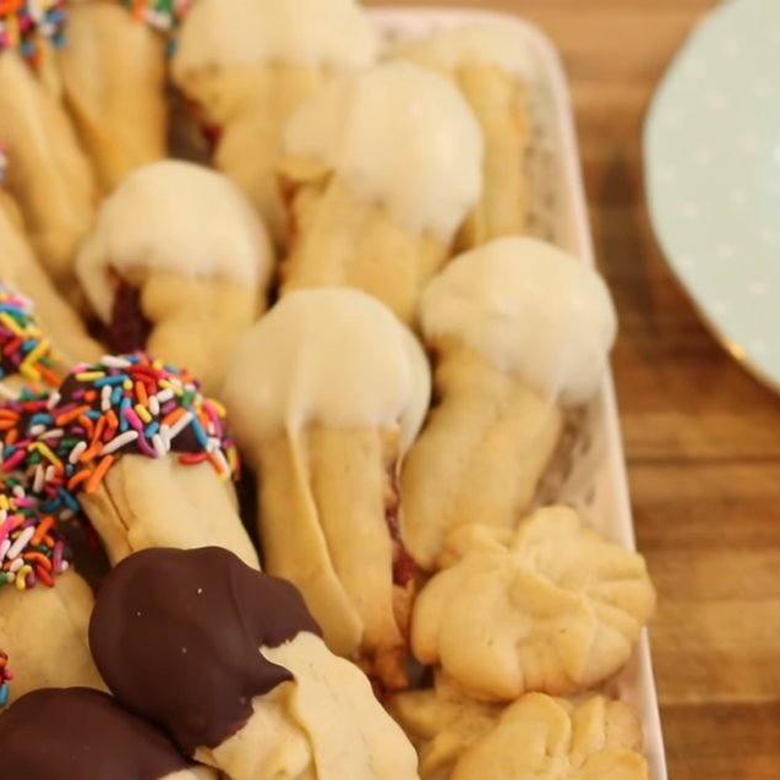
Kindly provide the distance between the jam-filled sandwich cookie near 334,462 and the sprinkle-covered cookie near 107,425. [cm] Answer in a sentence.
The distance separating the jam-filled sandwich cookie near 334,462 and the sprinkle-covered cookie near 107,425 is roughly 3.6 cm.

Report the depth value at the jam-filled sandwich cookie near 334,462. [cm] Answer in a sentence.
The depth at the jam-filled sandwich cookie near 334,462 is 27.6 cm.

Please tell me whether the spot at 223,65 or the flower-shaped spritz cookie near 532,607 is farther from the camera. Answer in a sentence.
Of the spot at 223,65 and the flower-shaped spritz cookie near 532,607, the more distant from the viewpoint is the spot at 223,65.

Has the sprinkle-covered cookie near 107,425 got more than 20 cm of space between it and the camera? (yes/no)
yes

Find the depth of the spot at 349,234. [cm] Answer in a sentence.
The estimated depth of the spot at 349,234 from the camera is 30.3 cm.

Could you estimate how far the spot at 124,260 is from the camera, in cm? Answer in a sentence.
Judging by eye, the spot at 124,260 is 29.8 cm from the camera.

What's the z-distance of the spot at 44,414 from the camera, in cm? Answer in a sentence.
The camera is separated from the spot at 44,414 by 26.8 cm.

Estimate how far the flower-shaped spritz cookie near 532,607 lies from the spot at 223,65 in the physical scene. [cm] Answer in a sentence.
The distance separating the spot at 223,65 and the flower-shaped spritz cookie near 532,607 is roughly 12.0 cm.

